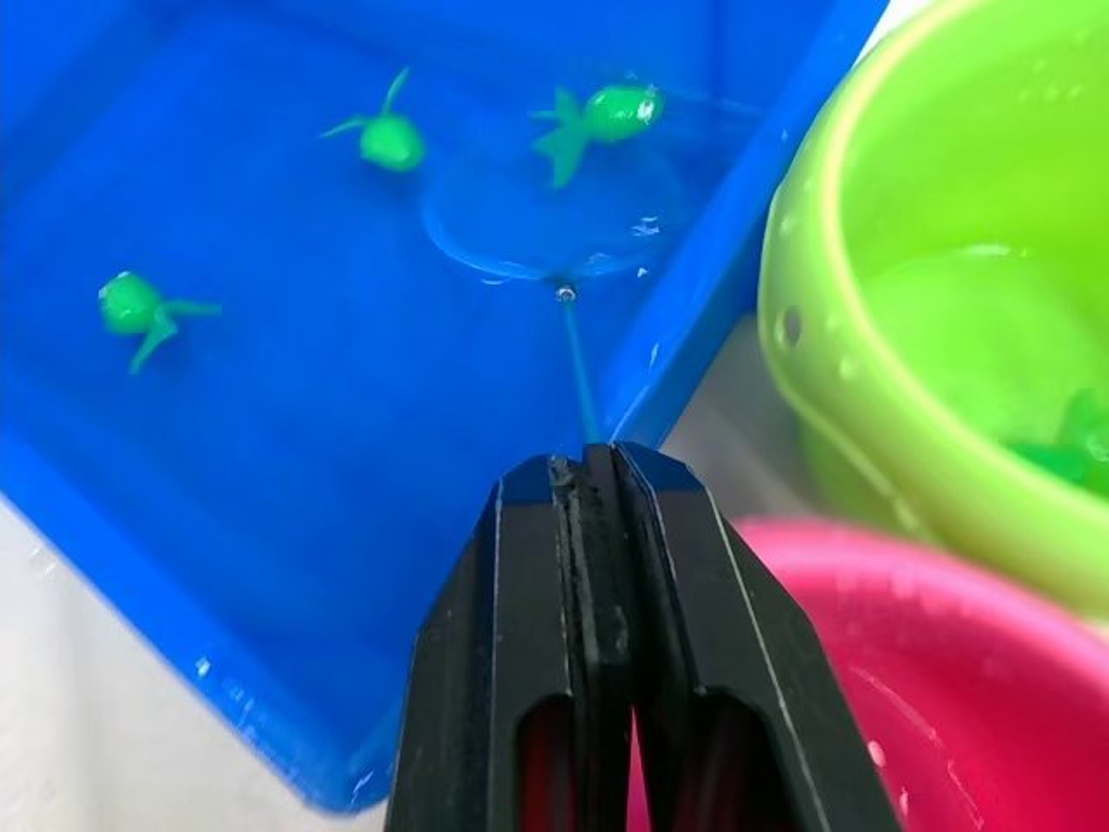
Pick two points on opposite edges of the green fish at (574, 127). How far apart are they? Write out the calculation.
Real size ≈ 3.4 cm
Endpoints: (540, 151), (633, 87)
Size in the image = sqrt((633 - 540)^2 + (151 - 87)^2) = 113 px
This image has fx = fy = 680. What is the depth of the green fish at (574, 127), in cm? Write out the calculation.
Depth = focal length * real size / size in the image = 680 * 3.4 / 113 = 20.5 cm
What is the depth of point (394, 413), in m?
0.201
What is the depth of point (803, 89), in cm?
13.8
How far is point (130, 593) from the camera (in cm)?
11.6
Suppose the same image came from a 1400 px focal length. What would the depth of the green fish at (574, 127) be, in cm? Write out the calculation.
Depth = focal length * real size / size in the image = 1400 * 3.4 / 113 = 42.1 cm
